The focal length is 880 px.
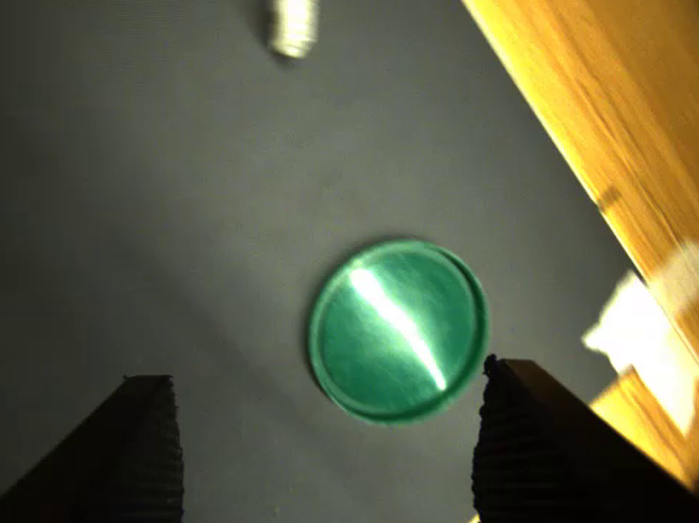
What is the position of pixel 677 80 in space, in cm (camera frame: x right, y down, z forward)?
(12.5, -6.9, 34.8)

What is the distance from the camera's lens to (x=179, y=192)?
30.3 cm

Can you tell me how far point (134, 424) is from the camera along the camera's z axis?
102 millimetres

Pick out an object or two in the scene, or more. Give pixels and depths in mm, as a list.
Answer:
- terminal (292, 10): 285 mm
- lid (396, 329): 326 mm

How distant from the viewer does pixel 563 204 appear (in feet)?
1.134

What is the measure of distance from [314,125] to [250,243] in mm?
47

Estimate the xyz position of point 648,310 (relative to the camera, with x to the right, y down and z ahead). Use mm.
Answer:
(121, 20, 362)

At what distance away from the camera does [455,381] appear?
337mm

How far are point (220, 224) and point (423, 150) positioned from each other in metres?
0.078

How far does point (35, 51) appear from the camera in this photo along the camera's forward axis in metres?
0.284

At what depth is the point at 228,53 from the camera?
30.2 cm

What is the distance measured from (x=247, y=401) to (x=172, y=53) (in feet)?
0.411

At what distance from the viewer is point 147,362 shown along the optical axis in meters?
0.307

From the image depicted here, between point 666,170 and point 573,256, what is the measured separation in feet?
0.160

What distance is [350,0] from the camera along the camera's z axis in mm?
309
